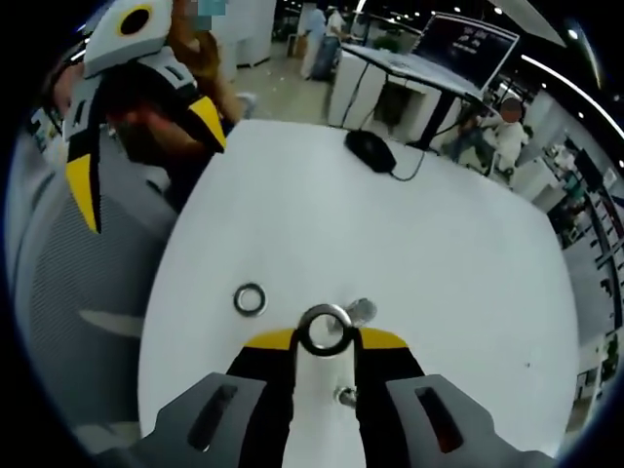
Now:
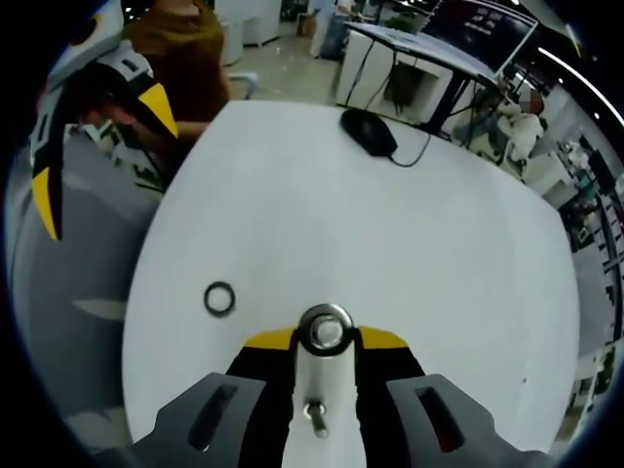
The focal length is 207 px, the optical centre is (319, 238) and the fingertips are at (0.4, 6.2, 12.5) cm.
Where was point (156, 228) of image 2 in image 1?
[178, 235]
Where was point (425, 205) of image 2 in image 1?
[423, 213]
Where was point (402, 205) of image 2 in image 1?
[403, 213]
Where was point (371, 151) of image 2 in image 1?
[374, 167]
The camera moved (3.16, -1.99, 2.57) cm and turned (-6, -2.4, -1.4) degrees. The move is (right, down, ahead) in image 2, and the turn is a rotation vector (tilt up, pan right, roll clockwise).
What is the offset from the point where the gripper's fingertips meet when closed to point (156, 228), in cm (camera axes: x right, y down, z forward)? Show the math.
In image 1: (178, 235)
Lens distortion: too large to triangulate
Depth: about 19.8 cm
Right of the camera: about -20.2 cm
Down from the camera: about -1.2 cm
Offset = (right, down, depth) - fingertips = (-20.2, -1.2, 19.8) - (0.4, 6.2, 12.5) = (-20.6, -7.4, 7.3) cm
Between the fingers? no
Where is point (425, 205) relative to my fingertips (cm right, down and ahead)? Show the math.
In image 1: (423, 213)
Lens distortion: too large to triangulate
Depth: about 25.9 cm
Right of the camera: about 14.8 cm
Down from the camera: about -4.6 cm
Offset = (right, down, depth) - fingertips = (14.8, -4.6, 25.9) - (0.4, 6.2, 12.5) = (14.4, -10.8, 13.4) cm
Between the fingers? no
